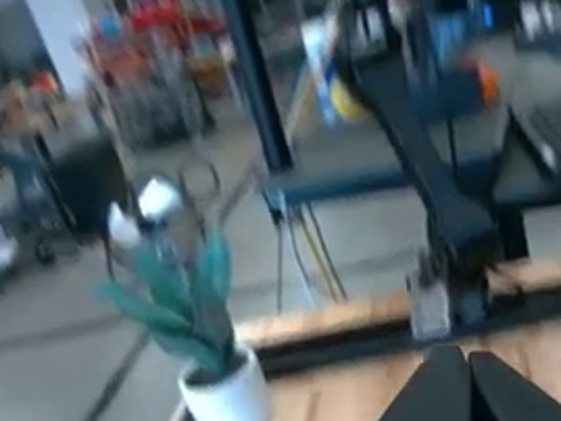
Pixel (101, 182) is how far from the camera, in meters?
Approx. 4.17 m
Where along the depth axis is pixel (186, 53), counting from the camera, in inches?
Approx. 197 in
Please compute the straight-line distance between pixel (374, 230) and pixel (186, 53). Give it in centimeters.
Approx. 244 cm
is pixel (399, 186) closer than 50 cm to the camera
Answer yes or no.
No
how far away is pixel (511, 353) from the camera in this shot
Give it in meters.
Approx. 0.74 m
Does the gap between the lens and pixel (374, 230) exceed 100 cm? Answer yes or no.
Yes
